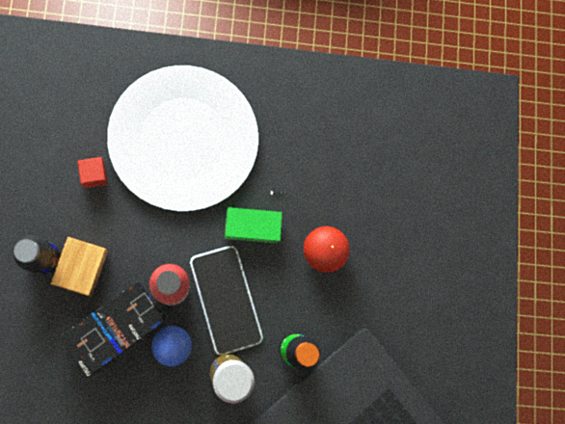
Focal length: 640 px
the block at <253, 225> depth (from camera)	0.964 metres
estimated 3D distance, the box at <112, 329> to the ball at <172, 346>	0.086 metres
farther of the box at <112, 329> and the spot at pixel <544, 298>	the spot at pixel <544, 298>
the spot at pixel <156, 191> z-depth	0.975 metres
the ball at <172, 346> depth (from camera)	0.901 metres
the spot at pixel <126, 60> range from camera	1.013 metres
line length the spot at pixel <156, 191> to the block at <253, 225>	0.157 metres
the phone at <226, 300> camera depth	0.970 metres
